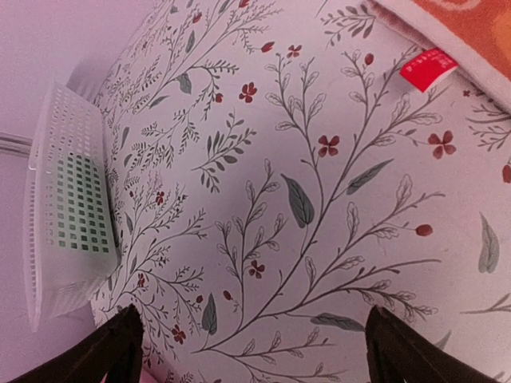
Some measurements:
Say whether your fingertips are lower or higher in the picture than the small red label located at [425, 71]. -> Lower.
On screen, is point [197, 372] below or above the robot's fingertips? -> Below.
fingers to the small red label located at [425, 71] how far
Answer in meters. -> Approx. 0.127 meters.
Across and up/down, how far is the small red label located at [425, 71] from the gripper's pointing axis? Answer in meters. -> 0.075 meters to the right / 0.092 meters up.
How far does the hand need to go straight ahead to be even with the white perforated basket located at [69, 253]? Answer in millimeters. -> Approx. 111 millimeters.
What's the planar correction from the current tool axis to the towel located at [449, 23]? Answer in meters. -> 0.096 meters to the right / 0.120 meters up.
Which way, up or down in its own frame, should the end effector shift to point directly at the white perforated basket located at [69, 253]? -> Down.
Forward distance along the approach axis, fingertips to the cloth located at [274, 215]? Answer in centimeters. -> Approx. 7.9 centimeters.
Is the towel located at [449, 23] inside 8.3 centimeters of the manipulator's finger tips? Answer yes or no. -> No.
